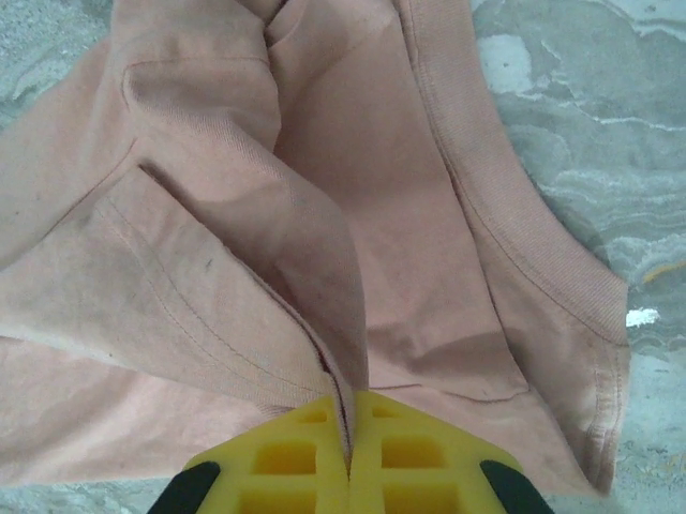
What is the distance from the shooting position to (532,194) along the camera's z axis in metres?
0.159

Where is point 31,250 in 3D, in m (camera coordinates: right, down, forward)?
(-0.137, -0.003, 0.181)

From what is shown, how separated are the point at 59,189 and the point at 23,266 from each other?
0.124 ft

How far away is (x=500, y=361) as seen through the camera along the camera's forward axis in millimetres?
171

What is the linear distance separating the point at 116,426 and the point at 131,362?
179 mm

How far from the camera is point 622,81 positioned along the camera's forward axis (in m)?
0.141

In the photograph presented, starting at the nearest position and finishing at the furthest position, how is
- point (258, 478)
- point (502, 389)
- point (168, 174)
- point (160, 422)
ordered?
point (258, 478) → point (168, 174) → point (502, 389) → point (160, 422)

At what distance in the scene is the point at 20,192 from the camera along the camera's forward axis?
0.199 meters

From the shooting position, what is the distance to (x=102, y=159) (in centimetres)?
17.6

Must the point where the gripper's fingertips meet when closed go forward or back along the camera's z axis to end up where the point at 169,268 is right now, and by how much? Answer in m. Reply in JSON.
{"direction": "forward", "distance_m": 0.047}

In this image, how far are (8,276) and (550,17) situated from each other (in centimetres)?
23.8

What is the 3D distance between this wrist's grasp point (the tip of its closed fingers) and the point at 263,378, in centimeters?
3.3

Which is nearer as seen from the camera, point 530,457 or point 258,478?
point 258,478

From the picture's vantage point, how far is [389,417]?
79 millimetres

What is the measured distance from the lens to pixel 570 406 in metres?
0.172

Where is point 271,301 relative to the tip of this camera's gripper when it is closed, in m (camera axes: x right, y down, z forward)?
(-0.021, -0.023, 0.021)

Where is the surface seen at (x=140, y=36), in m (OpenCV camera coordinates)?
(-0.072, -0.078, 0.147)

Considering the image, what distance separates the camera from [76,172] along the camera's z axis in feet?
0.608

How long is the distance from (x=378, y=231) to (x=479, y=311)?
5.3 cm

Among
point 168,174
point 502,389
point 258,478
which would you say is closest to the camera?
point 258,478

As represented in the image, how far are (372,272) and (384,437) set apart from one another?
11.3 centimetres

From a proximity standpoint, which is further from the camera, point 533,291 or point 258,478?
point 533,291

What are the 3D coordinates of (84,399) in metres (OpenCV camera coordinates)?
(-0.178, 0.098, 0.284)

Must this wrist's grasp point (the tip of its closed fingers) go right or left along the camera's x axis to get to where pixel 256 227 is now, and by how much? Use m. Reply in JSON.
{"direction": "left", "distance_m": 0.029}

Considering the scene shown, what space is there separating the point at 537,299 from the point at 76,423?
31.5cm

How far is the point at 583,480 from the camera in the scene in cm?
16.9

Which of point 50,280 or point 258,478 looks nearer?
point 258,478
